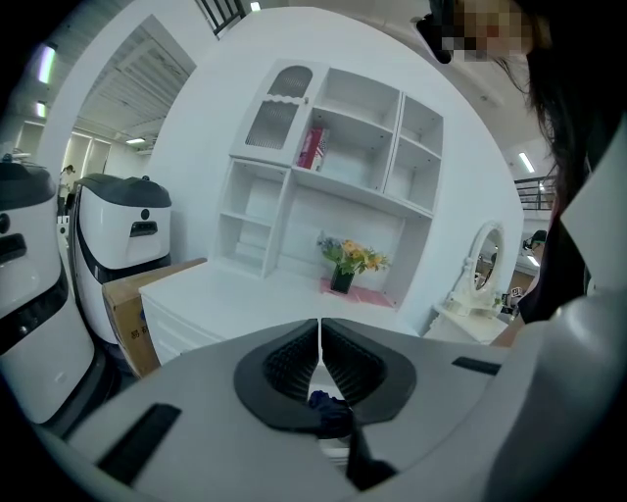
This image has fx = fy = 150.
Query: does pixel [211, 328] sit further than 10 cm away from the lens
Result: yes
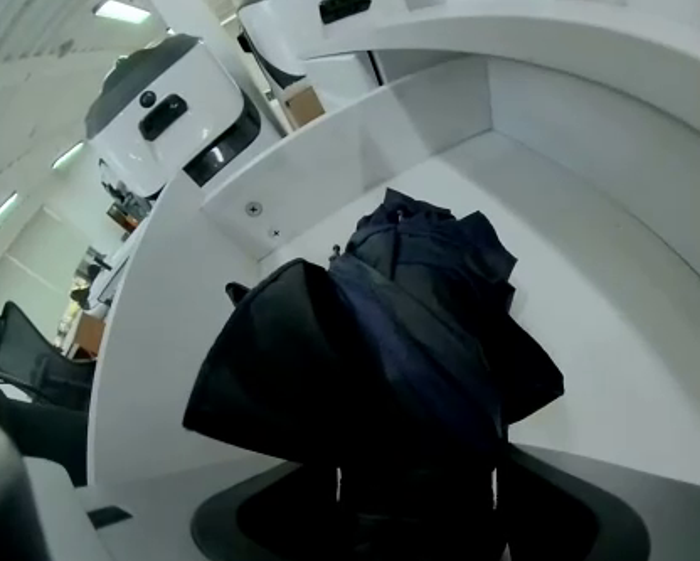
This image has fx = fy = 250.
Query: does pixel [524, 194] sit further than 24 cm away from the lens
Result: no
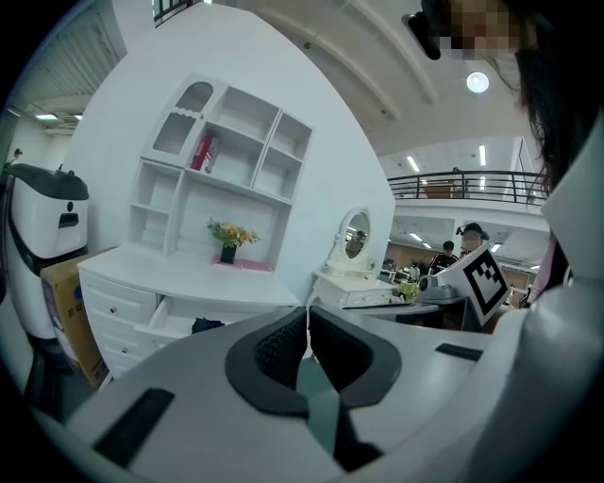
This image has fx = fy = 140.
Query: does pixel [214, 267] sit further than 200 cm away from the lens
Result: no
